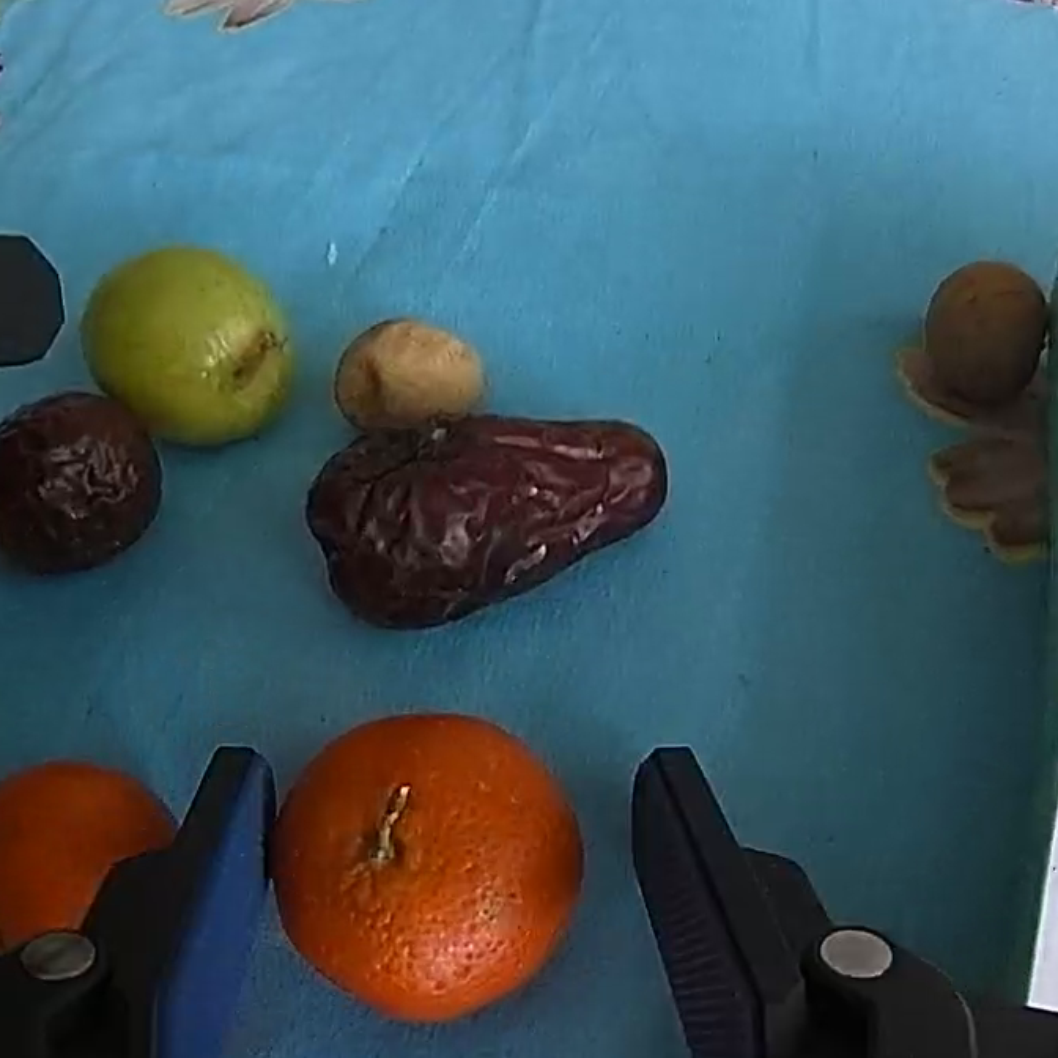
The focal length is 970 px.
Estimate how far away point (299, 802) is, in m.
0.113
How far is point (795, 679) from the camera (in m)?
0.134
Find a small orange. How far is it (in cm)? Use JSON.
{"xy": [427, 846], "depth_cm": 10.3}
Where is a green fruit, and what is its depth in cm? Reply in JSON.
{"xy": [181, 334], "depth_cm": 16.7}
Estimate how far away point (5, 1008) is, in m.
0.067
